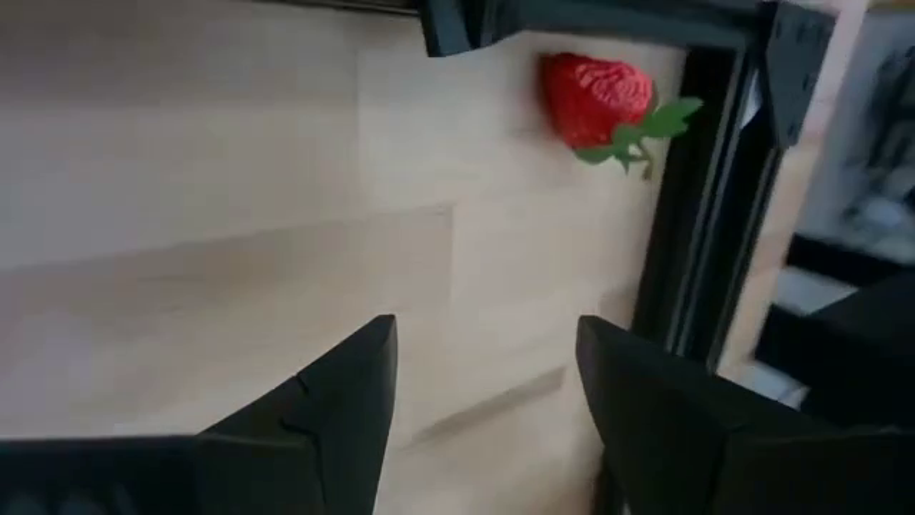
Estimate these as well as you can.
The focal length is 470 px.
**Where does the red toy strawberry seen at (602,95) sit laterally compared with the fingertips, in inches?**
right by 1.3in

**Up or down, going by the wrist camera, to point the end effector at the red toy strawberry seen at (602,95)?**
up

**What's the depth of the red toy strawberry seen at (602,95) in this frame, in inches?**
5.4in

